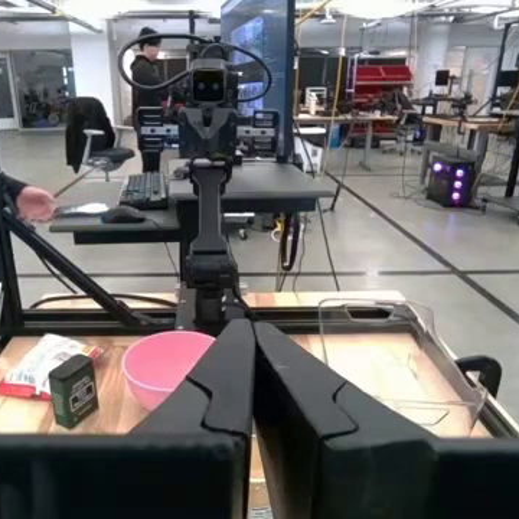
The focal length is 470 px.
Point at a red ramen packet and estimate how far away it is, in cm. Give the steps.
Location: (25, 382)
Edges: (11, 396), (76, 342)
Size in the image = sqrt((76 - 11)**2 + (396 - 342)**2) = 85 px
Actual size ~ 12.3 cm
Depth = focal length * actual size / size in the image = 470 * 12.3 / 85 = 68.0 cm
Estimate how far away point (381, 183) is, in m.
5.479
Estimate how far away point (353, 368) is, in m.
0.750
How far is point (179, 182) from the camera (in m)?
1.416
